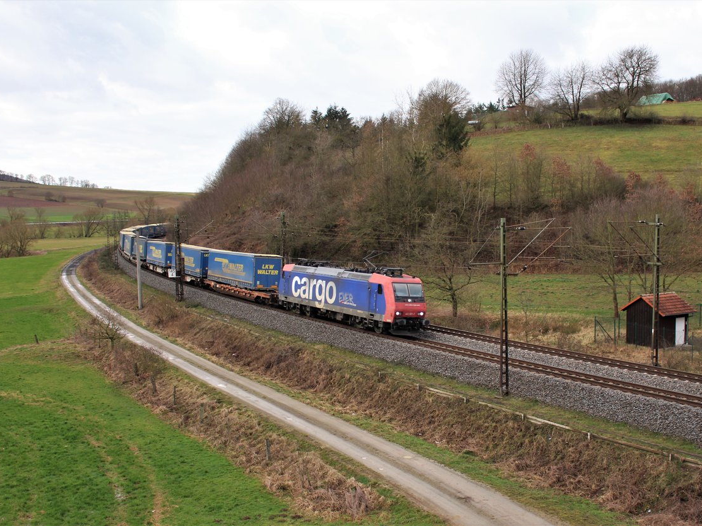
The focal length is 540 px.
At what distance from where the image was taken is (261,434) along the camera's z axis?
21258 millimetres

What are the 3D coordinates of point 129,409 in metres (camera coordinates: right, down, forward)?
(-10.60, 7.01, 25.83)

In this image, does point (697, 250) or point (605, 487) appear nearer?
point (605, 487)

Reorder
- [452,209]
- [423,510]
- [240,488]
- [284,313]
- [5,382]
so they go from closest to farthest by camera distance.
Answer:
1. [423,510]
2. [240,488]
3. [5,382]
4. [284,313]
5. [452,209]

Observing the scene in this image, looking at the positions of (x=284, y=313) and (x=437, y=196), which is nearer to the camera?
(x=284, y=313)

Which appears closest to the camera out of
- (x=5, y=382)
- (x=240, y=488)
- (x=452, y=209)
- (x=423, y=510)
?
(x=423, y=510)

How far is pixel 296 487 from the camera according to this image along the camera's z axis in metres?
17.0

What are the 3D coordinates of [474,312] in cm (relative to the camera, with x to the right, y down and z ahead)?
(885, 355, 3911)

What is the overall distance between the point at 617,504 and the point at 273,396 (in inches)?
610

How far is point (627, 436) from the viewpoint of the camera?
686 inches

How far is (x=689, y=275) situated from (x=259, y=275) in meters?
35.3

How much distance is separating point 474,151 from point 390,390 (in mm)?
53798

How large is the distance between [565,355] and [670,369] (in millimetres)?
4319

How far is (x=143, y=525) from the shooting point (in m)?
15.4

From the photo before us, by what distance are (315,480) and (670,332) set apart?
76.6ft

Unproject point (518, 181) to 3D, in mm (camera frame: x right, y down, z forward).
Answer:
(19500, -9524, 63484)

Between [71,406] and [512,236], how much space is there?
43.9m

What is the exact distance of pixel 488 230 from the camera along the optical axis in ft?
192

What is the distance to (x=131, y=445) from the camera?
21.3m

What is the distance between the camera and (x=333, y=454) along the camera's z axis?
1892 centimetres

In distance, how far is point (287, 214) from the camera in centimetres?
7122

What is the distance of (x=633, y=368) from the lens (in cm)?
2384

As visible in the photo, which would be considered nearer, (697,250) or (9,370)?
(9,370)
